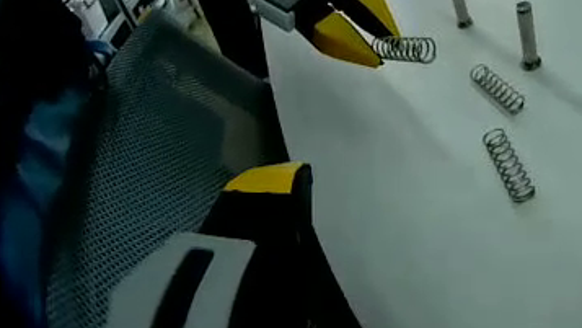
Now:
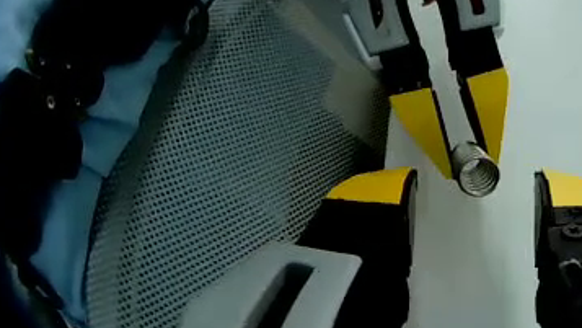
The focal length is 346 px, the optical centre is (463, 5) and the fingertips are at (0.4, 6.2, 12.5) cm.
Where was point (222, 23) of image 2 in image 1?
[120, 83]
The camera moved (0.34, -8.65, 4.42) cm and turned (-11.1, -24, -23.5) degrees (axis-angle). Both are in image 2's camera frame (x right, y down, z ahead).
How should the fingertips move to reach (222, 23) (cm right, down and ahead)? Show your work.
Same point in image 1: (120, 83)
Lens distortion: too large to triangulate
Depth ≈ 21.0 cm
Right of the camera ≈ -17.7 cm
Down from the camera ≈ 1.3 cm
Offset = (right, down, depth) - fingertips = (-17.7, 1.3, 21.0) - (0.4, 6.2, 12.5) = (-18.1, -4.9, 8.5) cm
Is that point where the fingertips would close? no
